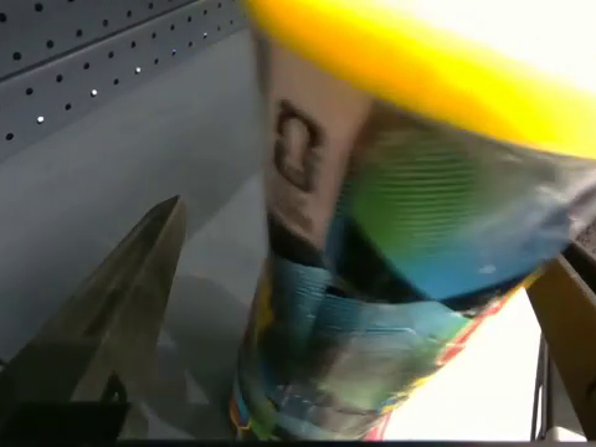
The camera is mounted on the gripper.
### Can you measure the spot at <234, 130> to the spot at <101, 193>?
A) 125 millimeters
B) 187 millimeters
A) 125 millimeters

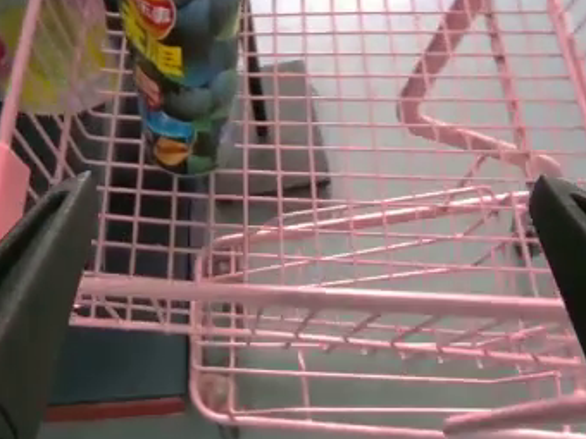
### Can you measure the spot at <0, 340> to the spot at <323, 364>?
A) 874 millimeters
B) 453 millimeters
A) 874 millimeters

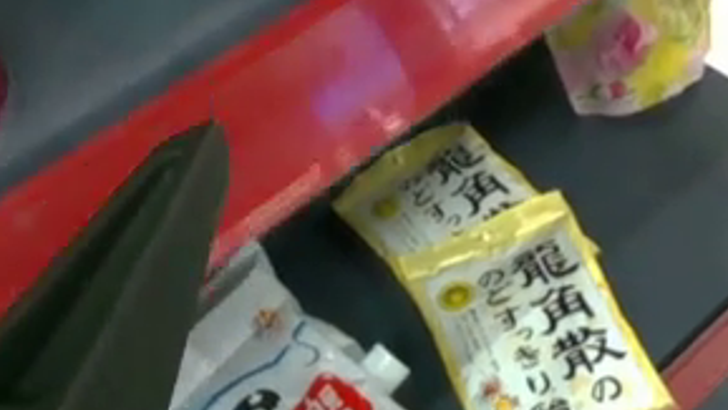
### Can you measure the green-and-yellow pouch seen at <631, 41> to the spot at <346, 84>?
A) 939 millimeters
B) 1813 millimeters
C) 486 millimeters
C) 486 millimeters

